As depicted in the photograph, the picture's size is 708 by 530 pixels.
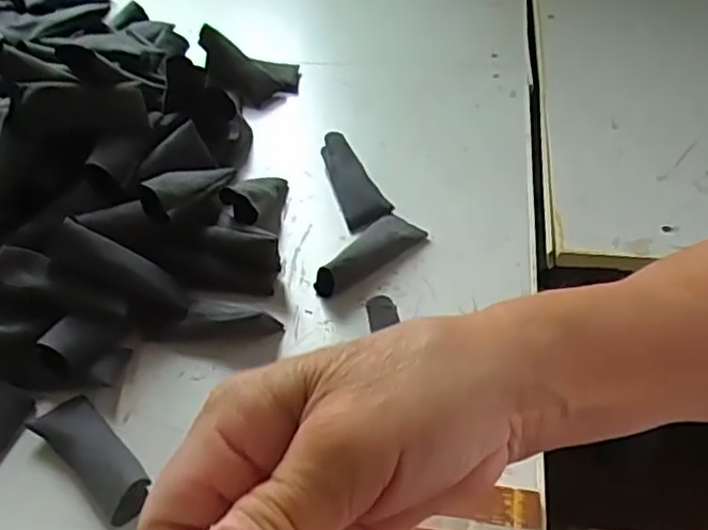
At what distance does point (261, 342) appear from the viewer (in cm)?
53.1

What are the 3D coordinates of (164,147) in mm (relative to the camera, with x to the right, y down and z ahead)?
(-160, -100, 577)

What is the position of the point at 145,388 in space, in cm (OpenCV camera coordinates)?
(-15.5, 9.2, 50.5)

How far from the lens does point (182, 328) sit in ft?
1.735

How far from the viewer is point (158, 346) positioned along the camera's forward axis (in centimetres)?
53.3

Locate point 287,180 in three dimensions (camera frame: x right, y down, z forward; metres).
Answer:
(-0.064, -0.082, 0.656)

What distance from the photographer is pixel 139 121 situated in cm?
57.5

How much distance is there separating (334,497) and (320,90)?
651 millimetres

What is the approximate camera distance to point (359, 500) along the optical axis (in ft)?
0.527

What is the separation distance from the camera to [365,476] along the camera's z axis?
0.524 ft

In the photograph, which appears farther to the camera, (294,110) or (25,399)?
(294,110)

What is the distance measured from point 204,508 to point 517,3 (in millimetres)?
1006

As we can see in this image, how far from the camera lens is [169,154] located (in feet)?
1.896

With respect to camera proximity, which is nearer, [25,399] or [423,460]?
[423,460]

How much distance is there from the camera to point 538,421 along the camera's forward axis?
0.201m

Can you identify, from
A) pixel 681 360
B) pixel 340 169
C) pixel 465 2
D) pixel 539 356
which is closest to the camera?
pixel 539 356

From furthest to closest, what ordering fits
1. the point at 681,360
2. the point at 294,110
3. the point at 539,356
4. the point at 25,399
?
the point at 294,110 > the point at 25,399 > the point at 681,360 > the point at 539,356

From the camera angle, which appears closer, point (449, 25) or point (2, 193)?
point (2, 193)

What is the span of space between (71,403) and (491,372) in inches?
15.18

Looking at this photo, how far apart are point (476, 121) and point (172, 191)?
0.338m

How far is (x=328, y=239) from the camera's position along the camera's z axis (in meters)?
0.601

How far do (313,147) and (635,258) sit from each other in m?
0.322

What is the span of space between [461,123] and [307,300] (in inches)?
10.89
